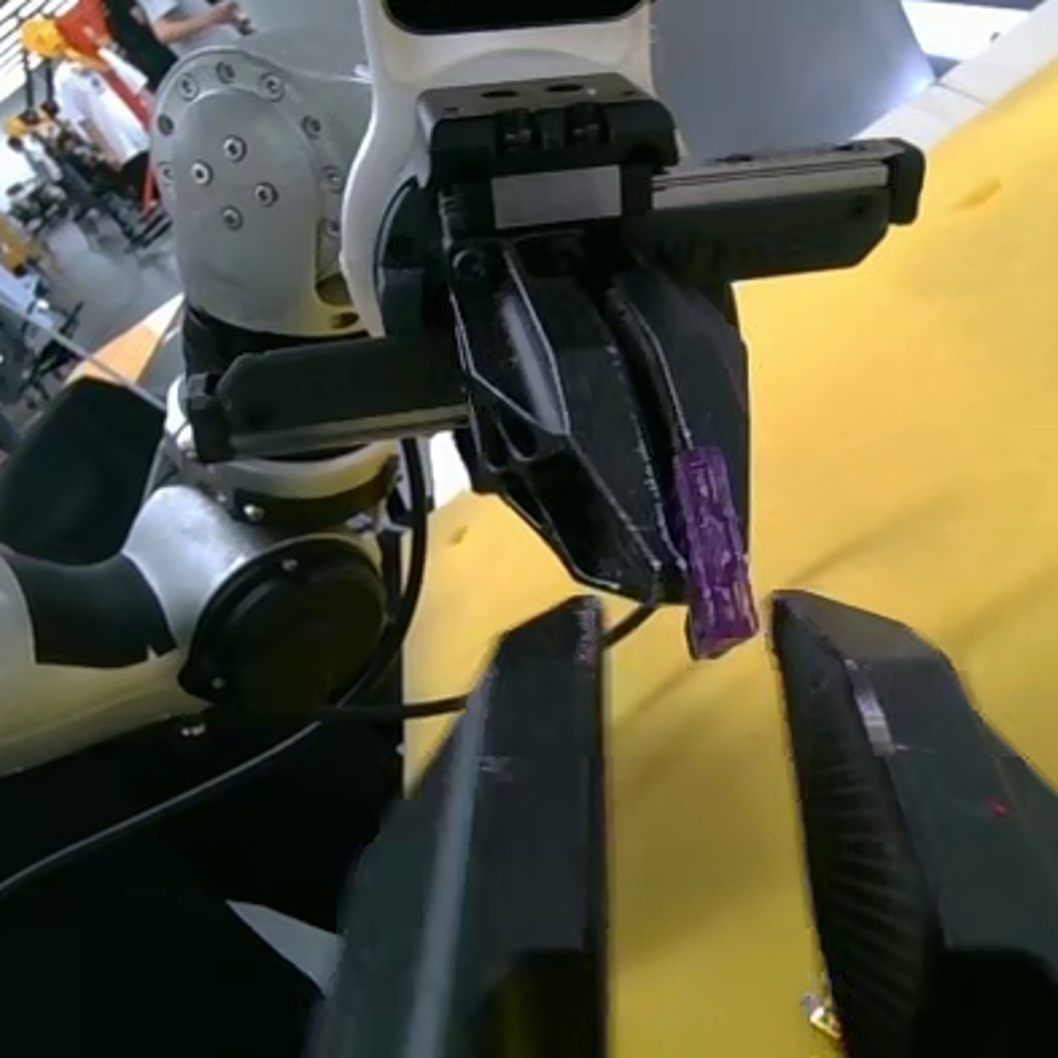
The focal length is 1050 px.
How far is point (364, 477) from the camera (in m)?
0.329
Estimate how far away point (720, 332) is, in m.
0.135
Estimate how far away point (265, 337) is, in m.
0.281
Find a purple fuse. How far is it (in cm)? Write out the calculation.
Pixel: (714, 553)
Edges: (699, 444), (725, 652)
Size in pixels = √((725 − 699)² + (652 − 444)²) = 210 px
Real size ≈ 2.1 cm
Depth = focal length × real size ÷ size in pixels = 1050 × 2.1 ÷ 210 = 10.5 cm
